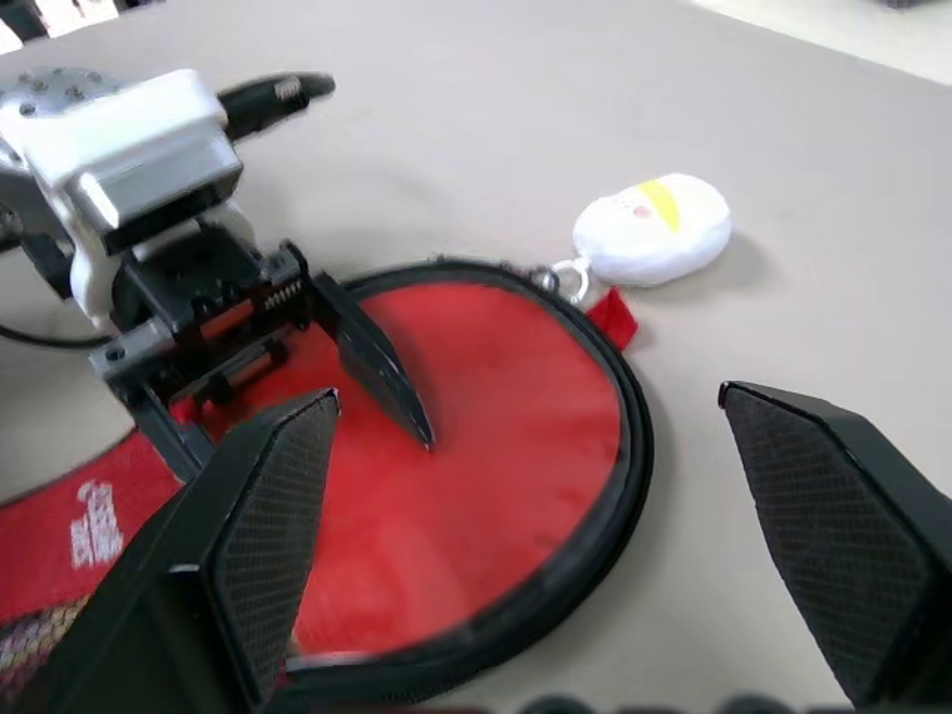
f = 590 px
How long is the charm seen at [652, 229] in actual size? about 6.5 cm
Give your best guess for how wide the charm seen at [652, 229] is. about 4.5 cm
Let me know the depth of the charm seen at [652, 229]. about 25.7 cm
